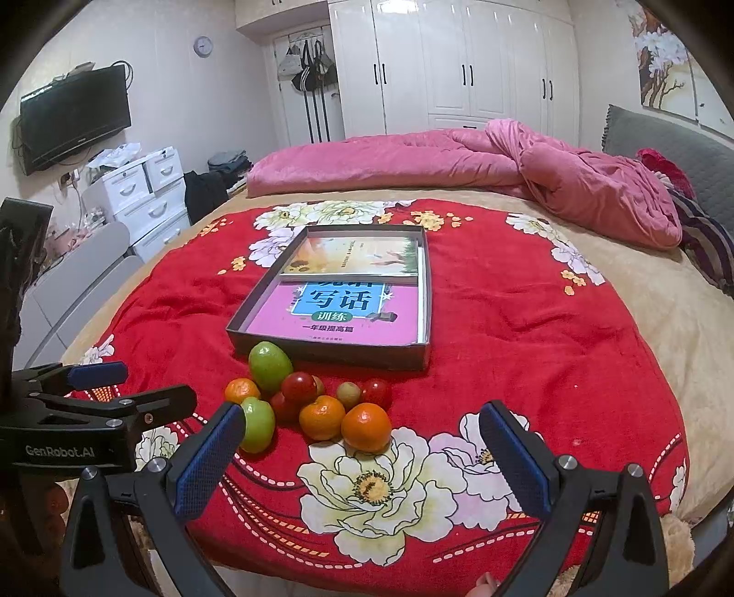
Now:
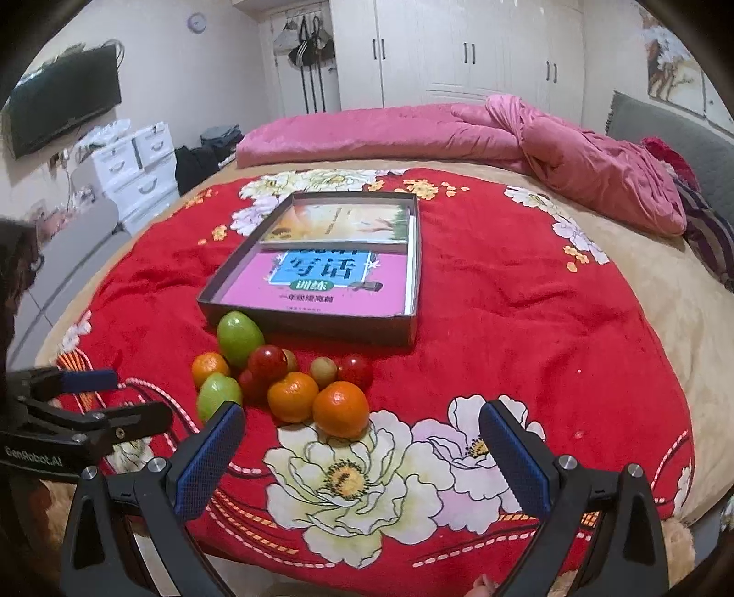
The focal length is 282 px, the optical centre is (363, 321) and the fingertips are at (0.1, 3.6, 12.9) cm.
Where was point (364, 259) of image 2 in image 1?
[378, 291]
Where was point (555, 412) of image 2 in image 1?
[556, 423]
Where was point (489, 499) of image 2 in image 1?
[497, 500]
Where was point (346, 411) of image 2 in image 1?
[371, 428]
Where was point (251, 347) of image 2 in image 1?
[282, 374]
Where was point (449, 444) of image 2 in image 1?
[461, 453]
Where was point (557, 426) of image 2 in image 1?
[558, 435]
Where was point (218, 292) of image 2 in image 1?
[244, 322]
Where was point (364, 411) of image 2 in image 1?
[387, 428]
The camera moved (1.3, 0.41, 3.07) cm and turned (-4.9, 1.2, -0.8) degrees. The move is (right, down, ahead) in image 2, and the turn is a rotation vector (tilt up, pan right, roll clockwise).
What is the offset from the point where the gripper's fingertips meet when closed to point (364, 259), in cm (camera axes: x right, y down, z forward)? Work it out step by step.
Match in image 1: (378, 291)
Lens distortion: small
Corrected for the turn = (378, 291) rotated by (4.9, -1.2, 0.8) degrees = (373, 267)
Disparity in x = 373 - 364 = 9 px, too small to triangulate
Depth by eye ~ 34.2 cm
Right of the camera = (x - centre x) * depth / focal length = (364 - 363) * 34.2 / 282 = 0.1 cm
Down from the camera = (y - centre y) * depth / focal length = (259 - 321) * 34.2 / 282 = -7.5 cm
From the fingertips = (right, down, depth) - fingertips = (0.1, -7.5, 34.2) - (0.1, 3.6, 12.9) = (0.0, -11.1, 21.3) cm
Between the fingers? no
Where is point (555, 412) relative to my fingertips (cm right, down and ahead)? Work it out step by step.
Match in image 1: (556, 423)
Lens distortion: too large to triangulate
Depth by eye ~ 18.1 cm
Right of the camera ~ 15.5 cm
Down from the camera ~ 7.3 cm
From the fingertips = (right, down, depth) - fingertips = (15.5, 7.3, 18.1) - (0.1, 3.6, 12.9) = (15.4, 3.7, 5.2) cm
Between the fingers? no
